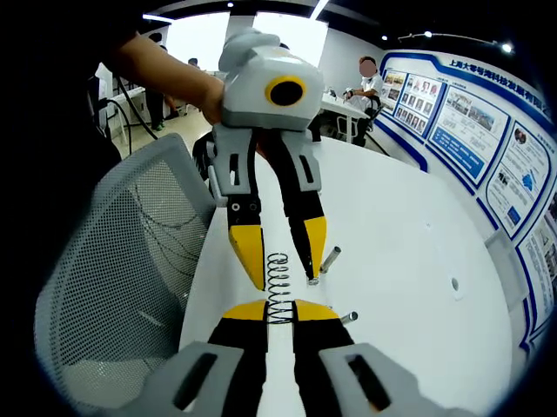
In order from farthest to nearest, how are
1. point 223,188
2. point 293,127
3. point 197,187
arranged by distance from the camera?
point 197,187
point 293,127
point 223,188

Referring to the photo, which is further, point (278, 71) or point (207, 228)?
point (207, 228)

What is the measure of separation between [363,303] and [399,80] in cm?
417.1

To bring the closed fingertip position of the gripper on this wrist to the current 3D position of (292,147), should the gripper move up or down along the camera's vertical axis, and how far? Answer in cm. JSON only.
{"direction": "up", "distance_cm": 11.9}

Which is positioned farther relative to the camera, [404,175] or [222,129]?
[404,175]

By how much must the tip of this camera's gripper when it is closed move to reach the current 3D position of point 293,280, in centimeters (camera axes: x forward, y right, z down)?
(13.9, 1.4, 3.6)

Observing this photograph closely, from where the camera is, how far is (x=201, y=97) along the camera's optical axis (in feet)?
0.55

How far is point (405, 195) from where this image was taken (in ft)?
1.74

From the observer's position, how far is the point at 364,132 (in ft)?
7.33

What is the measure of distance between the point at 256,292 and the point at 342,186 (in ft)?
1.18

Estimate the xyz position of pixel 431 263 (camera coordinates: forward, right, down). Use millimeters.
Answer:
(331, 369, 120)

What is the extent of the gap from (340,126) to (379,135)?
1.88 meters

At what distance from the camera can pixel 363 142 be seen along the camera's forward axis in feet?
8.00

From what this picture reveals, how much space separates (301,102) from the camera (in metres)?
0.12

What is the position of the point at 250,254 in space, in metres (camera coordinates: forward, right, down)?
(0.125, -0.022, 0.027)

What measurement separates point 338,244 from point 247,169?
25.2 cm

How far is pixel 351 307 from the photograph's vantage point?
24.3 centimetres

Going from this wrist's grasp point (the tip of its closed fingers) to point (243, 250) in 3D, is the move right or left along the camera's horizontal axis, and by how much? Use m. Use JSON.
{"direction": "left", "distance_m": 0.031}

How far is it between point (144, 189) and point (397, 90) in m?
4.18

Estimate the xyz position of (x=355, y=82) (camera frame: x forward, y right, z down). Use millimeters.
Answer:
(3278, 1756, -3153)

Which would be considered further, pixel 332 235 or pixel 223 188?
pixel 332 235

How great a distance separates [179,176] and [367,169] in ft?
1.93

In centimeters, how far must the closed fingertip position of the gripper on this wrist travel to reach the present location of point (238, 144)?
12.3

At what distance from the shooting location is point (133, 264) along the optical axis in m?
0.18

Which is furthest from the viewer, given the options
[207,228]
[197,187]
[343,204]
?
[343,204]

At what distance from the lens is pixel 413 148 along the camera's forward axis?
228.8cm

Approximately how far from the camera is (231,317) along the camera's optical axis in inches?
3.05
